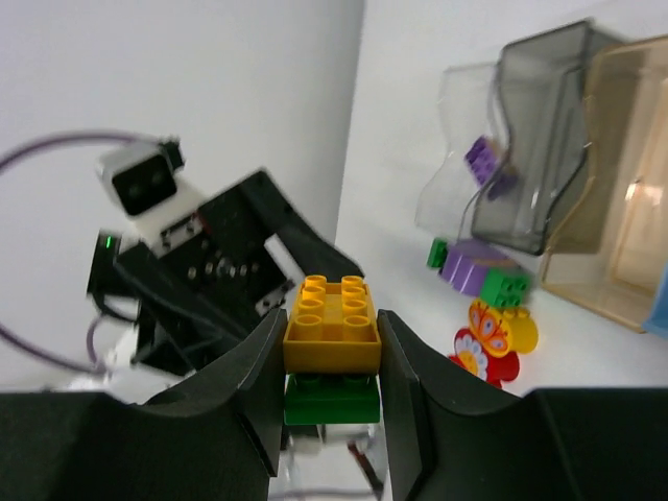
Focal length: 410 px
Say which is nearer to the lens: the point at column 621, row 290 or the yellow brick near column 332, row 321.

The yellow brick near column 332, row 321

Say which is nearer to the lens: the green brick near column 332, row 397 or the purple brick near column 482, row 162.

The green brick

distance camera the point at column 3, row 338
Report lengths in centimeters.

78.6 cm

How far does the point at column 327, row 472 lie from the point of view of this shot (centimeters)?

83.4 cm

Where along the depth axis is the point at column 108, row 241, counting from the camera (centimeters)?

33.7 cm

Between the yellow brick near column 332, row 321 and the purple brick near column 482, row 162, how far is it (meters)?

0.333 m

